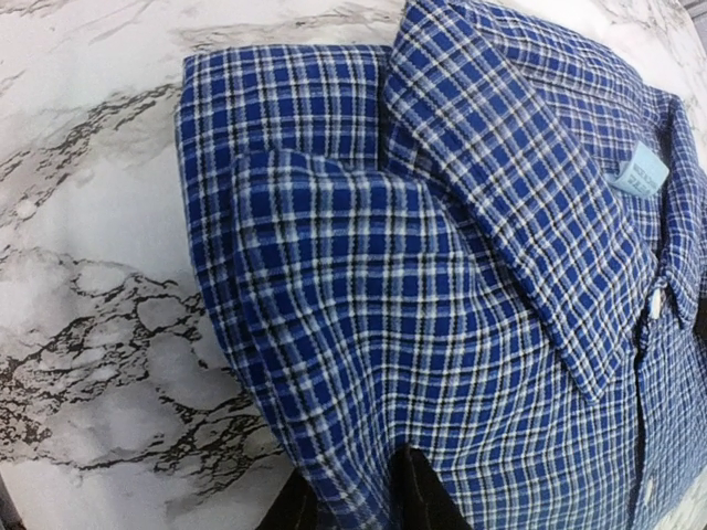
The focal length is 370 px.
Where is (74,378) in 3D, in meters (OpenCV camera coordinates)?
(-0.073, 0.027, 0.074)

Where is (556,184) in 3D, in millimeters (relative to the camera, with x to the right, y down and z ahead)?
(52, -23, 88)

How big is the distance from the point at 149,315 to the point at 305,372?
0.147ft

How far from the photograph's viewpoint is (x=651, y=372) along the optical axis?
0.11 metres

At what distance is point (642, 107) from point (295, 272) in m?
0.16

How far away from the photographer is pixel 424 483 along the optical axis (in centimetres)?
7.0

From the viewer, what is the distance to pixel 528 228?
0.09 m

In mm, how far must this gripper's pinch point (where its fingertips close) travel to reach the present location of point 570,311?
72

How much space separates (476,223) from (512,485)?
0.08 m

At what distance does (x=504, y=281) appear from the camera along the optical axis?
93 mm

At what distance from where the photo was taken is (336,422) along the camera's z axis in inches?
2.73

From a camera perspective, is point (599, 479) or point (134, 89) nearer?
point (134, 89)

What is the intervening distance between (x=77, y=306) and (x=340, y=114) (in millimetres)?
81

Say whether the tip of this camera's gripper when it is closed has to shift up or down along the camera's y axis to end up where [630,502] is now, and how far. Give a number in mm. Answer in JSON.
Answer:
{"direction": "down", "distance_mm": 54}

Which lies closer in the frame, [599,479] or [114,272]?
[114,272]

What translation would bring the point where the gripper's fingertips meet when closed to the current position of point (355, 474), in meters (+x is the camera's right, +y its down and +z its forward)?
(-0.002, -0.011, -0.023)

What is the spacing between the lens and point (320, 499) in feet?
0.21

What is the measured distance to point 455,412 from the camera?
9.1cm

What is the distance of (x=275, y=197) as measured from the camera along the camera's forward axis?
6.9 centimetres

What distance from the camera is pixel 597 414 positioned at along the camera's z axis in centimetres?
10.8

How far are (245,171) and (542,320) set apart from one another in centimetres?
8.5

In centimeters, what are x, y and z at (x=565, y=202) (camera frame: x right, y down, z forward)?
(5.5, -1.9, 8.9)

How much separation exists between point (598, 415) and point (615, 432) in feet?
0.06

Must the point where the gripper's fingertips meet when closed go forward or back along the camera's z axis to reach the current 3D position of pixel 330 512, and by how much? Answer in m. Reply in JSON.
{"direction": "back", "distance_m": 0.030}
